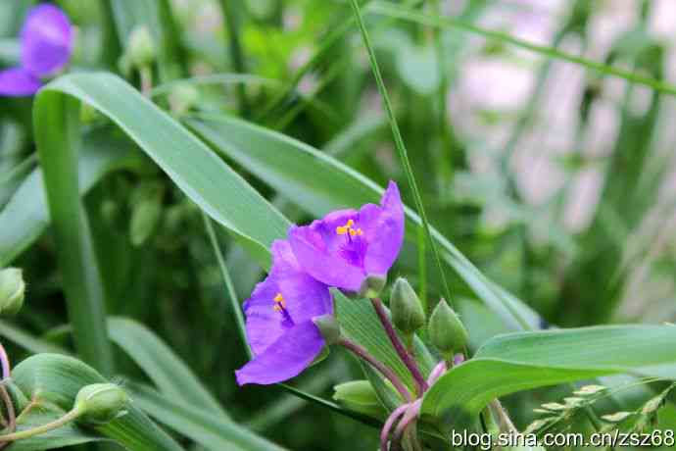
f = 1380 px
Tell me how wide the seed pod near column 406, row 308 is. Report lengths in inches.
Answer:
0.2 inches
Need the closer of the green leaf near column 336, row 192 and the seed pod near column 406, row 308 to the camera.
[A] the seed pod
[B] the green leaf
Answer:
A
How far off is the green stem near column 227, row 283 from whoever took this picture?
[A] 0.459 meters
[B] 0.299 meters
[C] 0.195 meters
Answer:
B
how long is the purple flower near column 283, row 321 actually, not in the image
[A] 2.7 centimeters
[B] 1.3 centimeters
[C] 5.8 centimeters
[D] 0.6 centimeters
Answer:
A
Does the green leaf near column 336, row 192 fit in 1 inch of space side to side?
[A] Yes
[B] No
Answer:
A
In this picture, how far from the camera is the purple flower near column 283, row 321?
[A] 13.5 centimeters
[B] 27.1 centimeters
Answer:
B
